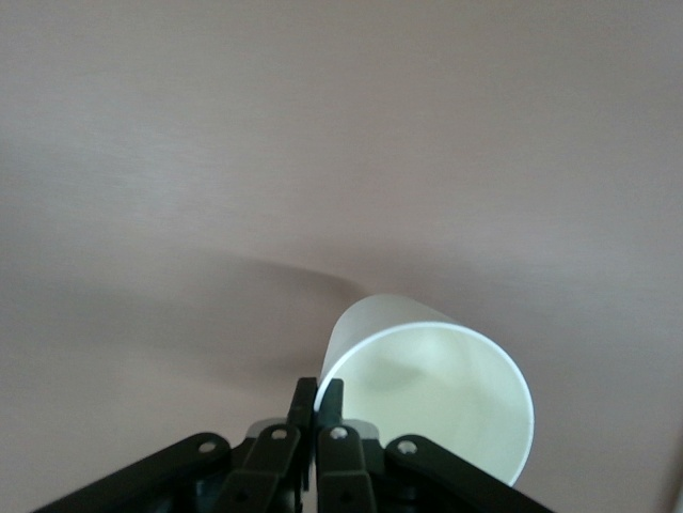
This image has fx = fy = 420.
Find the depth of the spot at column 24, row 495. (Unit: cm) Just the number. 24
Camera-to-spot at column 125, row 398 range, in cm? Just the number. 24
How far would I have to move to get from the spot at column 655, row 428 to the spot at column 314, row 189 in a straight line, in cm? Just the number. 28
How far away from the viewer does the spot at column 655, row 428 sit, in cm? Just the number. 28
